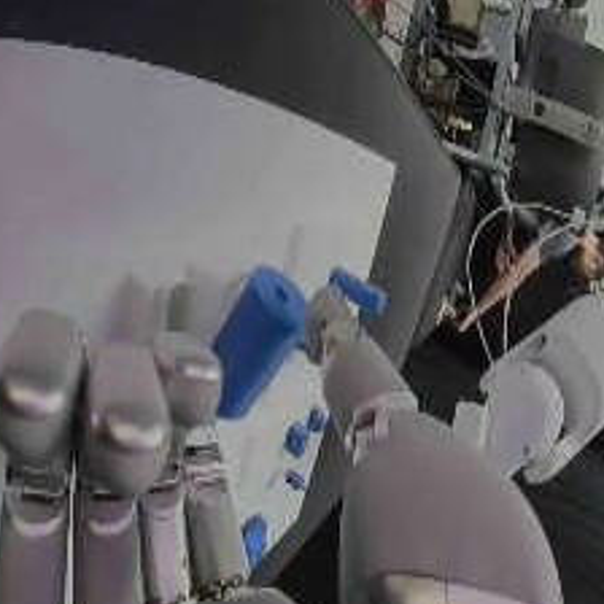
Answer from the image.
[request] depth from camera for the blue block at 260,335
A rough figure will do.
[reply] Around 15 centimetres.
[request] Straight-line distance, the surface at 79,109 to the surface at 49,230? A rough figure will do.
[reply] Somewhere around 3 centimetres.
